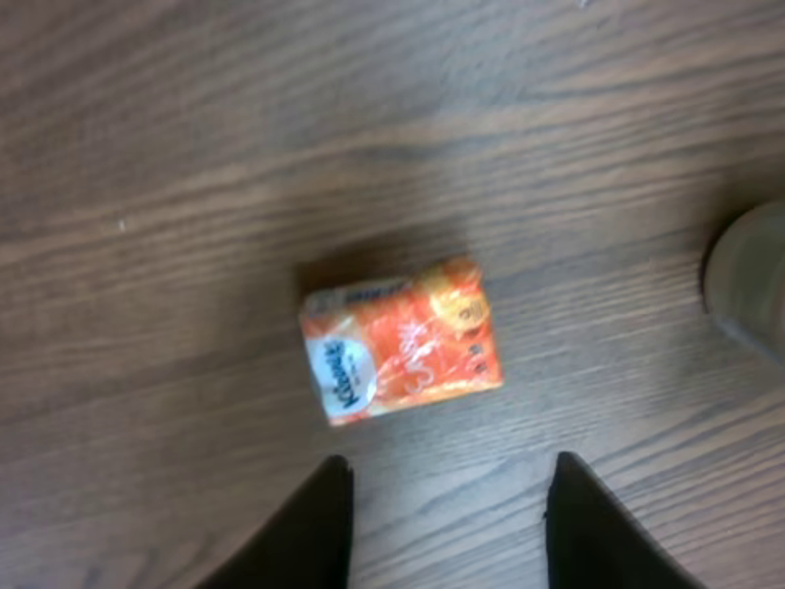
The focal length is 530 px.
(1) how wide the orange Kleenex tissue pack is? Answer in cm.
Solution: Best guess: 7 centimetres.
